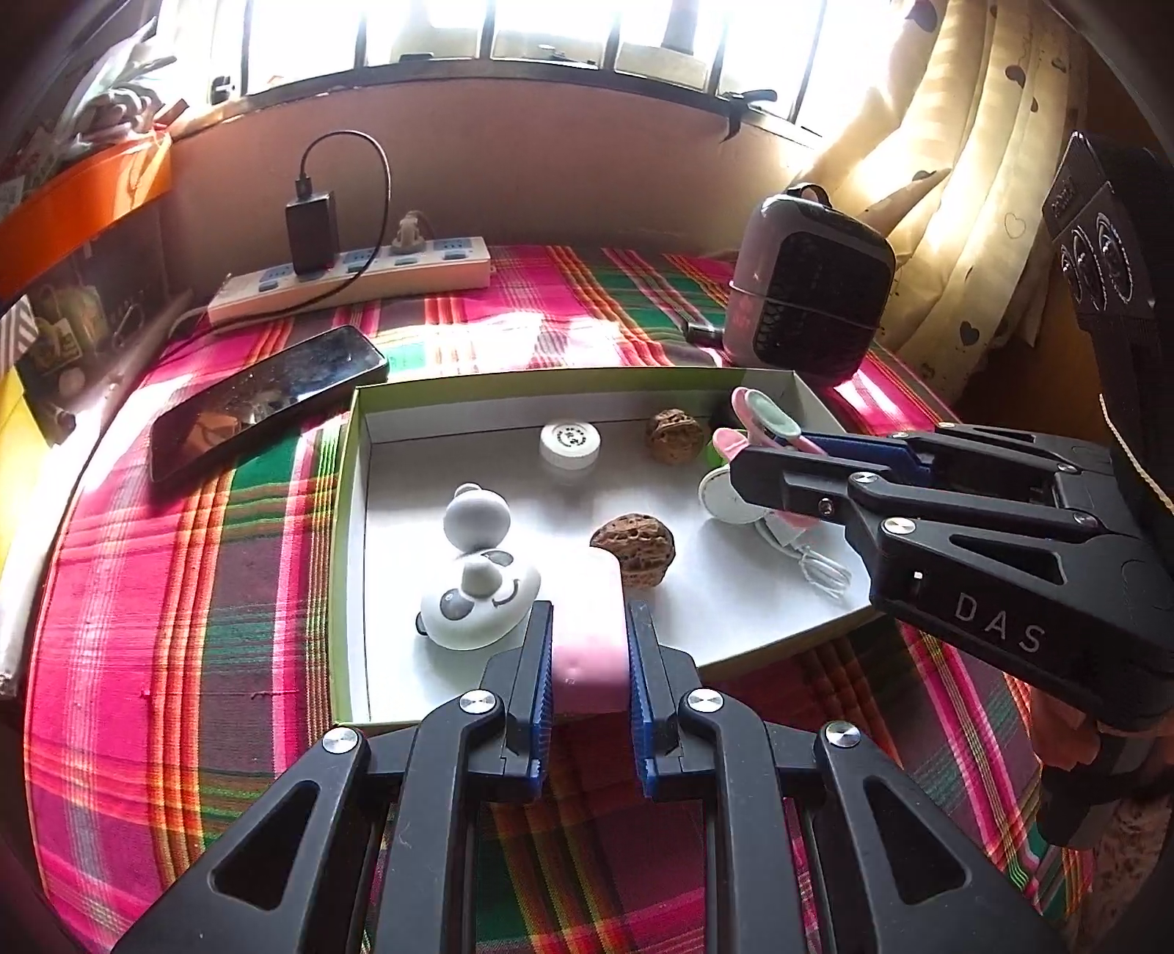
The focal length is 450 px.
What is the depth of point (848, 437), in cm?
12.9
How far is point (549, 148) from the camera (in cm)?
39.2
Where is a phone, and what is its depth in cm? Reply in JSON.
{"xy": [230, 419], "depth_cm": 19.2}
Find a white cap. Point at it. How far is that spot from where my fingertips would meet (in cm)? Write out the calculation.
Where the fingertips would meet: at (586, 615), depth: about 13.1 cm
White cap: at (569, 445), depth: about 19.6 cm
Ahead = object depth - fingertip depth = 19.6 - 13.1 = 6.5 cm
Right of the fingertips: about -0.8 cm
Down from the fingertips: about -5.7 cm
Distance = sqrt(ahead^2 + right^2 + down^2) = sqrt(6.5^2 + (-0.8)^2 + (-5.7)^2) = 8.7 cm
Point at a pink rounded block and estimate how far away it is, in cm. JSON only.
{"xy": [588, 650], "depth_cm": 9.9}
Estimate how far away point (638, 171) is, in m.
0.434
